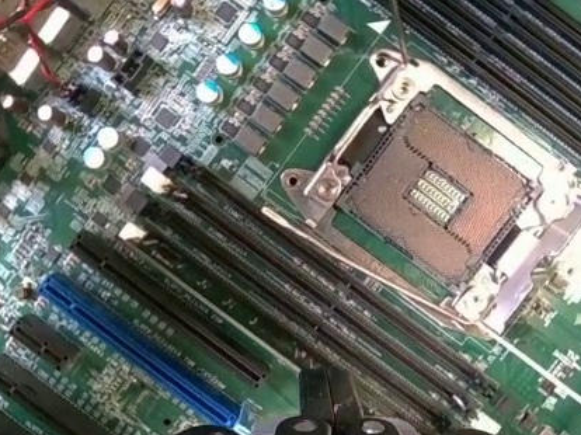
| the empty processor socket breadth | 5.7 cm |
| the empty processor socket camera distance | 21.0 cm |
